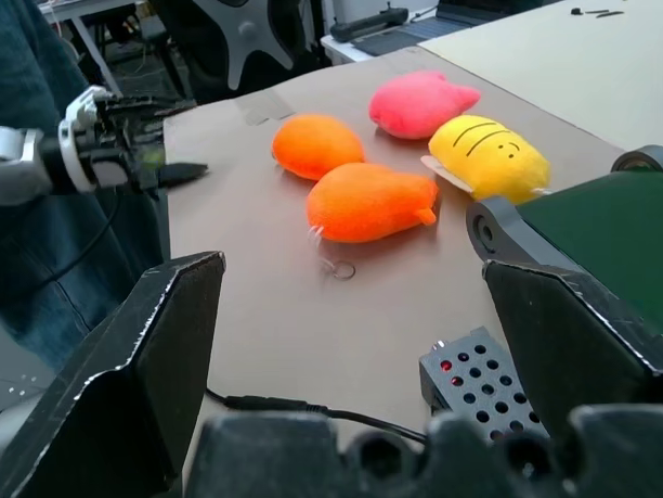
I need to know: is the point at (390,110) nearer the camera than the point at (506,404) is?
no
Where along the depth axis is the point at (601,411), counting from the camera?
2.0 in
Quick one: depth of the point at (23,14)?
26.6 in
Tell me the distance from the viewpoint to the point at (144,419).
2.4 in
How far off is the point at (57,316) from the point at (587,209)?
32.5 in
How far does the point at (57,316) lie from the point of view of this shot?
29.6 in
